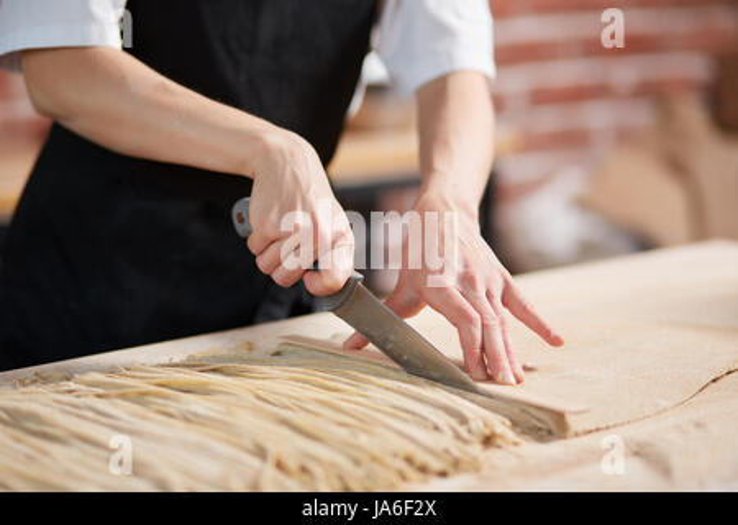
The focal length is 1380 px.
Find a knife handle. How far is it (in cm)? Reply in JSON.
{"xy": [246, 228], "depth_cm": 121.7}
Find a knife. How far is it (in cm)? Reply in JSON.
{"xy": [379, 322], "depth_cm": 118.1}
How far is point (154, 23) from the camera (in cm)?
137.9
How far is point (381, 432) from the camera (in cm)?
105.4
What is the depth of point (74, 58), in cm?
126.7
